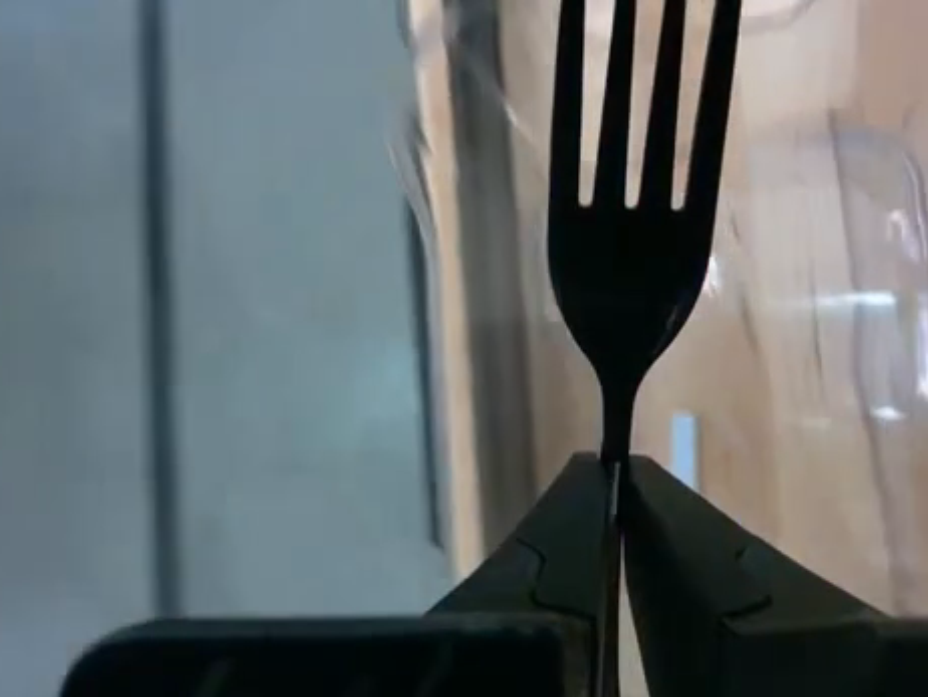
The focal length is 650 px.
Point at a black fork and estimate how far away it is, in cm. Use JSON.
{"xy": [633, 221], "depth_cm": 9.5}
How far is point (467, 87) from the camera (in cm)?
26.9
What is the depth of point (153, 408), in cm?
140.3
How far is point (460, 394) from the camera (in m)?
0.264
